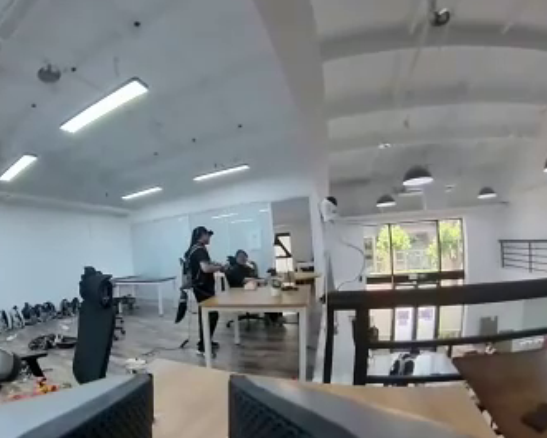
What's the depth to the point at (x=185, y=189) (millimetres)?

about 6107 mm

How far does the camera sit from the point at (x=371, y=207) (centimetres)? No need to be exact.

about 698 cm

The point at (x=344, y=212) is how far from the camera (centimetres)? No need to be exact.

about 707 cm

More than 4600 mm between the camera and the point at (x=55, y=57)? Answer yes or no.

no

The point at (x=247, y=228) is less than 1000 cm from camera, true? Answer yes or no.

yes

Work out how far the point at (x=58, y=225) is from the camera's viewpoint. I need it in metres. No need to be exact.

about 4.38 m

